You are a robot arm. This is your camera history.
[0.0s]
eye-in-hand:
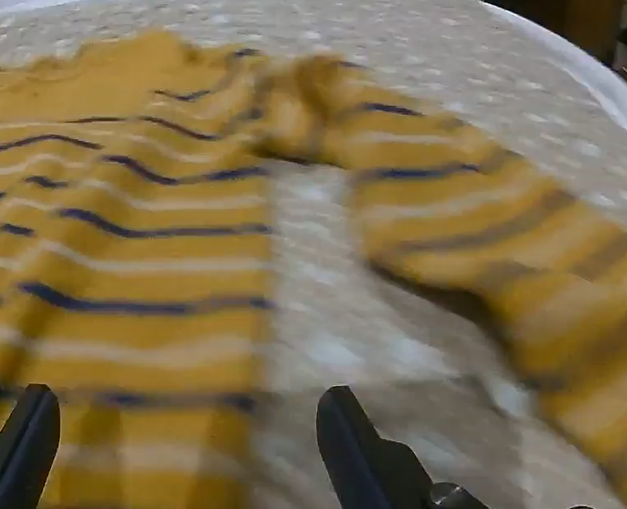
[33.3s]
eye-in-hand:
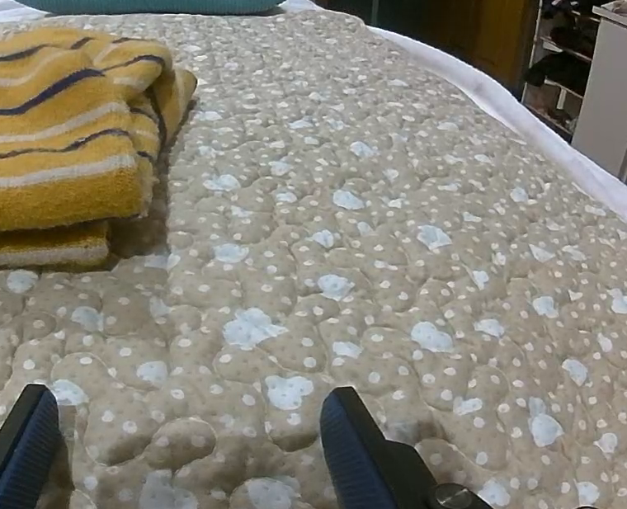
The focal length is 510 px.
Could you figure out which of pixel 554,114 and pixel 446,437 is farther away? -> Pixel 554,114.
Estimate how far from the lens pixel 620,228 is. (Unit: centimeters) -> Approx. 27 cm.
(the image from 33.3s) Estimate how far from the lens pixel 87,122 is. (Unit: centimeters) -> Approx. 17 cm.
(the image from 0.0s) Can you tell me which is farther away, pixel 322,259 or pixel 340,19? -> Pixel 340,19.
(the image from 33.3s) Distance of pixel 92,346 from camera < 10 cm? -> No.
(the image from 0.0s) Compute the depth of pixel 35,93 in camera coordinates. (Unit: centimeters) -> Approx. 33 cm.
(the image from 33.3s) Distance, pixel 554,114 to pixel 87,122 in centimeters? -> Approx. 239 cm.
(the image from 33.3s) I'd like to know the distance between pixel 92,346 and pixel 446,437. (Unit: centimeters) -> Approx. 10 cm.
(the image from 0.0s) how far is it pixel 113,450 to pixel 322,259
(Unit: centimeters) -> Approx. 12 cm.
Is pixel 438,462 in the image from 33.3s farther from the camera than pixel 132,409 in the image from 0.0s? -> No.
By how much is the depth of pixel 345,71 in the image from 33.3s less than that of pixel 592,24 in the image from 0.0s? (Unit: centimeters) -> 174 cm.
